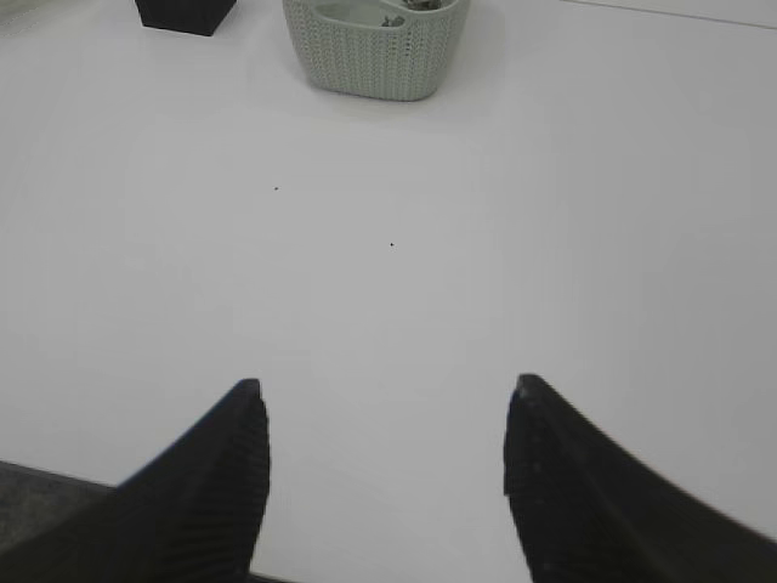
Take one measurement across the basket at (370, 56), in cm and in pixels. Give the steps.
True size ≈ 13.2 cm
Opposite edges: (295, 51), (454, 51)
Apparent size = 454 − 295 = 159 px
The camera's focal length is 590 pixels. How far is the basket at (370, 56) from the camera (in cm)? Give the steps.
Distance = focal length × true size / apparent size = 590 × 13.2 / 159 = 49.0 cm
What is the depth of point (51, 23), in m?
0.581
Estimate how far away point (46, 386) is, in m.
0.350
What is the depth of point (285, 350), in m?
0.368
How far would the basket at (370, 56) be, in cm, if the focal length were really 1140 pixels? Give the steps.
Distance = focal length × true size / apparent size = 1140 × 13.2 / 159 = 94.6 cm
